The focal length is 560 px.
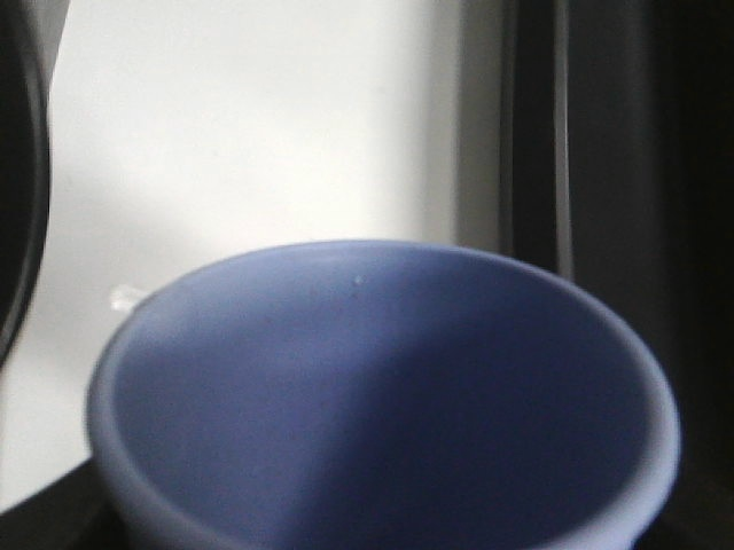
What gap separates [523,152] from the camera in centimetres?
29.8

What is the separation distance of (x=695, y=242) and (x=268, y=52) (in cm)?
29.2

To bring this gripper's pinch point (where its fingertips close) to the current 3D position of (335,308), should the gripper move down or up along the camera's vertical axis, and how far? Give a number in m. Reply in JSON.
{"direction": "up", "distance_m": 0.022}

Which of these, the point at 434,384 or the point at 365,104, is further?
the point at 365,104

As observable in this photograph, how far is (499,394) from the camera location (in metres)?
0.110

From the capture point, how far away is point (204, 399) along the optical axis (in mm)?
100

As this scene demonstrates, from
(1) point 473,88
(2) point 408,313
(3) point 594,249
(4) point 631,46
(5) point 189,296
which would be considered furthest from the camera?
(1) point 473,88

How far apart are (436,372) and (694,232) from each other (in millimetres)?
246

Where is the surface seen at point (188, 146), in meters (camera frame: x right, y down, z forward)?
(-0.122, -0.078, 0.376)

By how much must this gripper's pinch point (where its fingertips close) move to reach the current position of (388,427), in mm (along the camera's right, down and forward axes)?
(3, 5, 8)

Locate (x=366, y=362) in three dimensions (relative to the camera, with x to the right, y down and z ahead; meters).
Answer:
(-0.001, 0.022, 0.123)

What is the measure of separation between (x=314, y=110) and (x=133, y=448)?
0.326 metres

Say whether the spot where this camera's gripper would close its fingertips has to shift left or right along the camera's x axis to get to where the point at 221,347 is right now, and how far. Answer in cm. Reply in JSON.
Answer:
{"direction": "left", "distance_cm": 2.9}

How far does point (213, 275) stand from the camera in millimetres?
106

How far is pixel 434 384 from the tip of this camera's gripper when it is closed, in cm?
1.5

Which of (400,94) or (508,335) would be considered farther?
(400,94)

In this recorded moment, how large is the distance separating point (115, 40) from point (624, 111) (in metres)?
0.338

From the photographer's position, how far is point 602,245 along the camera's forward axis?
302 mm

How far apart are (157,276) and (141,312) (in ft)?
0.927

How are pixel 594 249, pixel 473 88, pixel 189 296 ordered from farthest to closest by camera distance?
pixel 473 88, pixel 594 249, pixel 189 296

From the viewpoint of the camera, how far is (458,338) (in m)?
0.120

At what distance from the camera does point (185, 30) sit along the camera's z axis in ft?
1.295

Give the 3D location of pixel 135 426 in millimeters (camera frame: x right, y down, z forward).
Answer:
(-34, 23, 81)

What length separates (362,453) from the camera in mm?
127

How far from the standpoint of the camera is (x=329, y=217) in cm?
35.9

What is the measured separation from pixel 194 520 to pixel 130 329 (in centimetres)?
3.3

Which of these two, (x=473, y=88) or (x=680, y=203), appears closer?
(x=680, y=203)
